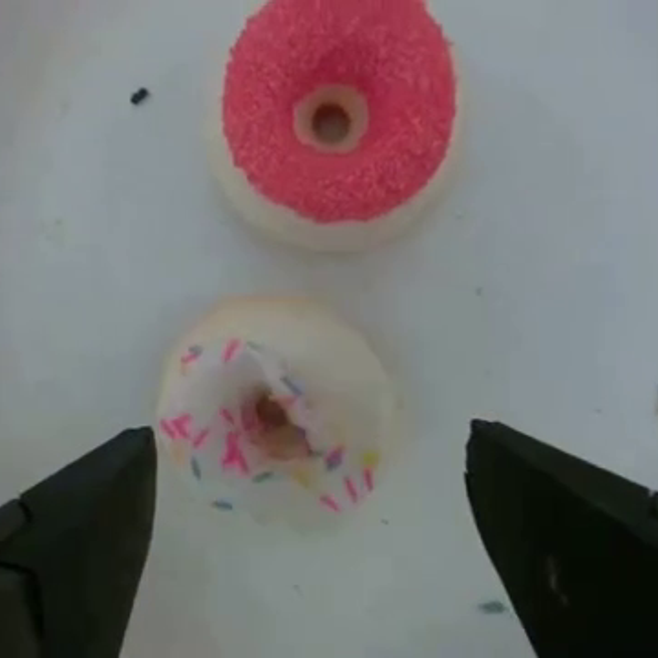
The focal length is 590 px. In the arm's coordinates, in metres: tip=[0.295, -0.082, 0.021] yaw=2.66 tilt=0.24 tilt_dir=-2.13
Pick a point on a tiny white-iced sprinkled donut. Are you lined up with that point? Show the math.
Tiny white-iced sprinkled donut: at (276, 412)
Going straight down, the gripper lands at: (300, 423)
Gap right in the image ≈ -0.005 m
Gap up in the image ≈ 0.002 m
Image right, in the arm's axes = (cos(yaw), sin(yaw)) = (cos(2.66), sin(2.66)) = (-0.886, 0.463)
Image up, in the arm's axes = (-sin(yaw), cos(yaw)) = (-0.463, -0.886)
Move = gap right · image right + gap up · image up = -0.005 · (-0.886, 0.463) + 0.002 · (-0.463, -0.886) = (0.004, -0.004) m
Goal = tip + move = (0.295, -0.082) + (0.004, -0.004) = (0.299, -0.086) m
Length of the move = √(0.004² + (-0.004)²) = 0.006 m
Lined up (within 0.02 m)? 0.006 < 0.02, so yes
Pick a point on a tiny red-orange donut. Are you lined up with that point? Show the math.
Tiny red-orange donut: at (337, 121)
Going straight down, the gripper lands at: (300, 423)
Gap right in the image ≈ 0.007 m
Gap up in the image ≈ 0.059 m
Image right, in the arm's axes = (cos(yaw), sin(yaw)) = (cos(2.66), sin(2.66)) = (-0.886, 0.463)
Image up, in the arm's axes = (-sin(yaw), cos(yaw)) = (-0.463, -0.886)
Move = gap right · image right + gap up · image up = 0.007 · (-0.886, 0.463) + 0.059 · (-0.463, -0.886) = (-0.034, -0.049) m
Goal = tip + move = (0.295, -0.082) + (-0.034, -0.049) = (0.261, -0.131) m
Length of the move = √((-0.034)² + (-0.049)²) = 0.060 m
Lined up (within 0.02 m)? 0.060 ≥ 0.02, so no
